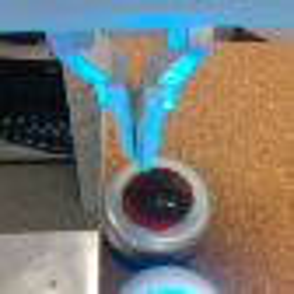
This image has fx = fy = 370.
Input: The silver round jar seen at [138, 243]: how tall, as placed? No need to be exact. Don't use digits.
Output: Forty millimetres
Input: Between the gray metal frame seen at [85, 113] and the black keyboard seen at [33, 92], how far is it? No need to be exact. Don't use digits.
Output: Five hundred twenty-two millimetres
